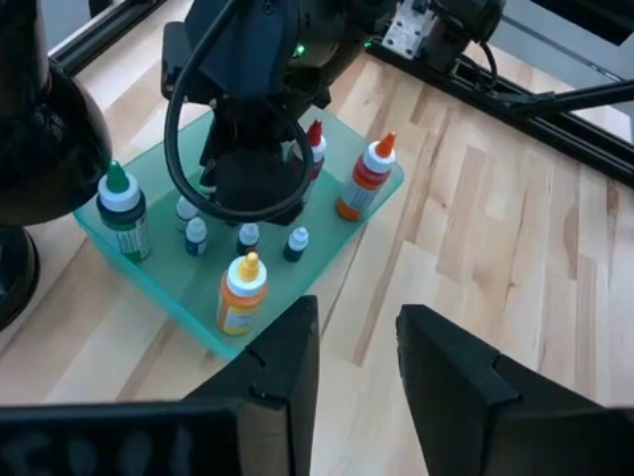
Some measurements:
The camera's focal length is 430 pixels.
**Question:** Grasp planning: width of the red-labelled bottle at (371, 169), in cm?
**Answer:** Around 3.2 cm.

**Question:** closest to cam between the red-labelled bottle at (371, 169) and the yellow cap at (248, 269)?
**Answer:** The yellow cap.

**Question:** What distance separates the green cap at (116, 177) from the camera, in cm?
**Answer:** Around 30.0 cm.

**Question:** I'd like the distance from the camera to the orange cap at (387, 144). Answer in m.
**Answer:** Around 0.385 m.

